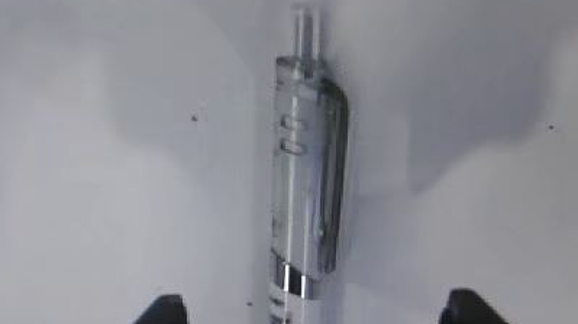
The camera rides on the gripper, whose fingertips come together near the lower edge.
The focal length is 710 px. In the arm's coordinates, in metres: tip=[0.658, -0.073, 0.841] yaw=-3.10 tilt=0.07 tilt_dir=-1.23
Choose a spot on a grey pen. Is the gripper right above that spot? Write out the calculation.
Grey pen: at (310, 104)
Where the gripper would land: (309, 228)
Error right in the image ≈ 0.000 m
Error up in the image ≈ 0.026 m
Image right, in the arm's axes = (cos(yaw), sin(yaw)) = (cos(-3.10), sin(-3.10)) = (-0.999, -0.042)
Image up, in the arm's axes = (-sin(yaw), cos(yaw)) = (0.042, -0.999)
Move = error right × image right + error up × image up = 0.000 × (-0.999, -0.042) + 0.026 × (0.042, -0.999) = (0.001, -0.026) m
Target = tip + move = (0.658, -0.073) + (0.001, -0.026) = (0.659, -0.099) m
Length of the move = √(0.001² + (-0.026)²) = 0.026 m
Lined up (within 0.02 m)? 0.026 ≥ 0.02, so no
